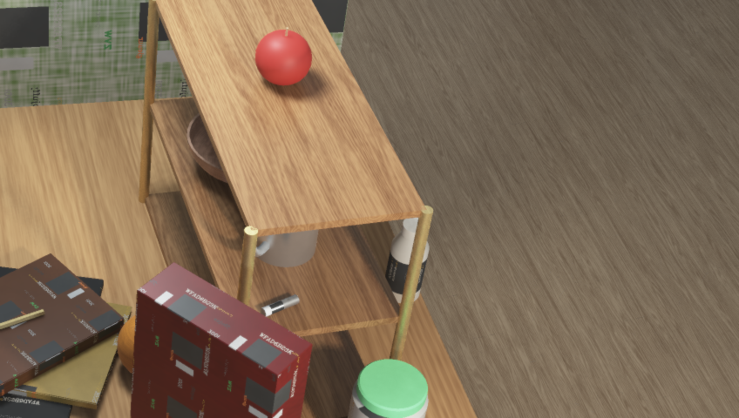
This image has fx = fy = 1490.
Query: At what distance from the camera does pixel (76, 202) appear? Round it.
Result: 2.0 m
Query: Depth-wise, pixel (415, 173) or pixel (122, 413): which comes first?
Result: Pixel (122, 413)
Query: Using depth, how far is pixel (261, 361) from the battery located at (280, 305)? Round it.
Result: 0.2 m
Query: Tell me if pixel (11, 111) is farther away than the battery located at (280, 305). (yes/no)
Result: Yes
Query: Check whether pixel (291, 363) lies at a greater depth than pixel (4, 386). (yes/no)
Result: No
Query: Distance, pixel (76, 202) to pixel (291, 363)? Round it.
Result: 0.7 m
